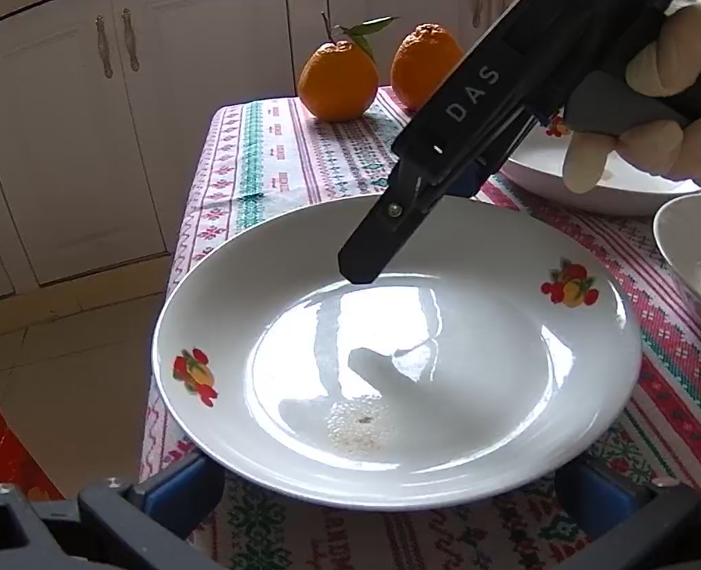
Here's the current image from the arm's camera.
Input: What's the front-to-back distance from the spot at pixel <588, 15> to the spot at pixel <268, 4>, relative to the camera (millimeters)?
Output: 827
Input: does the spot at pixel <272, 146> sit closer to the lens than the spot at pixel <0, 160> does
(yes/no)
Output: Yes.
Input: How far away from the viewer does the spot at pixel <459, 140> sit (millimeters)?
Output: 149
Input: What's the camera's distance to the spot at pixel <574, 395> (millimeters)?
Output: 157
Input: Distance of the spot at pixel <437, 143> from the lens (millimeters)?
Output: 152
Input: How far apart, point to point, are the spot at pixel <272, 146> and the spot at pixel <268, 4> (millimeters)?
Output: 715
Input: How far is the spot at pixel <437, 143> to the spot at pixel <459, 140> (millimeters)?
Output: 7
